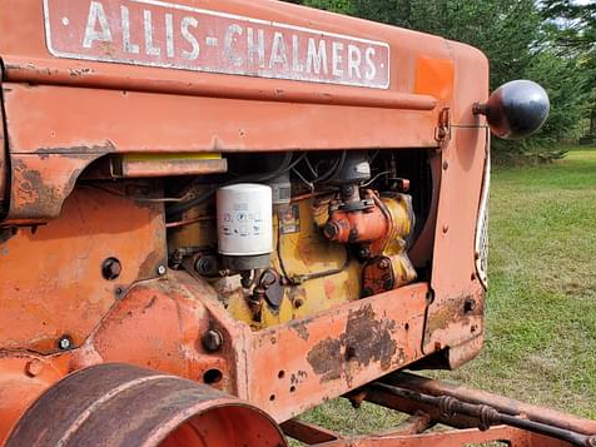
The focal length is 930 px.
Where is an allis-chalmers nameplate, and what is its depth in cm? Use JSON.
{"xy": [203, 40], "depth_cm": 144.9}
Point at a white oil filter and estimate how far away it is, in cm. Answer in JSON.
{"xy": [244, 219], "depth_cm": 157.1}
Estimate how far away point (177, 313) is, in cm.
150.8
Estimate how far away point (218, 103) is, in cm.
146.3
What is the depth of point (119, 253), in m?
1.482
